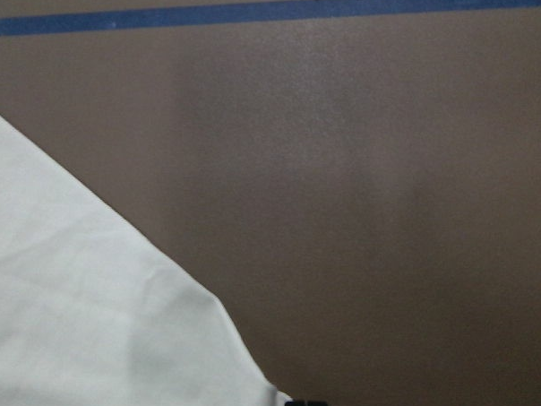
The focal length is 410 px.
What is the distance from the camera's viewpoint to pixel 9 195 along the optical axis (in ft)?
0.621

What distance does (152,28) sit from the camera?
0.657 feet

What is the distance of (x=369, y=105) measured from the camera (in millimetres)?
186

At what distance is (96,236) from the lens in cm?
18.3

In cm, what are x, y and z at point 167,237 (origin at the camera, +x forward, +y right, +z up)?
(18.1, -4.5, -1.5)

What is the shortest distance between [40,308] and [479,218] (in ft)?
0.625

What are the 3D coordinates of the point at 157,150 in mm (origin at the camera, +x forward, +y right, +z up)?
(189, -52, 24)

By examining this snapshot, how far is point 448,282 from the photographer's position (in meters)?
0.169

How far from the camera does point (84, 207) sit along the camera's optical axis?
186 mm

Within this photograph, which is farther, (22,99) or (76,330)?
(22,99)

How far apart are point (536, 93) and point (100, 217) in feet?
0.656

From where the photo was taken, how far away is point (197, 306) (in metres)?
0.174

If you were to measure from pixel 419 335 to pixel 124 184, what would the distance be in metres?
0.141

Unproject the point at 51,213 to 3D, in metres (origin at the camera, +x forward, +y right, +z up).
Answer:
(0.186, -0.099, -0.005)

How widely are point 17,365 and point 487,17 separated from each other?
0.846 ft

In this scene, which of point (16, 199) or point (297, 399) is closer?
point (297, 399)

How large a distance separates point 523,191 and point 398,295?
6.9 cm

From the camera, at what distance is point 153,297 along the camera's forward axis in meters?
0.176

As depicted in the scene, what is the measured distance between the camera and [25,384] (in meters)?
0.173

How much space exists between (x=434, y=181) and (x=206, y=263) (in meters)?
0.104

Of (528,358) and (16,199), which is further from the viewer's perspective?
(16,199)
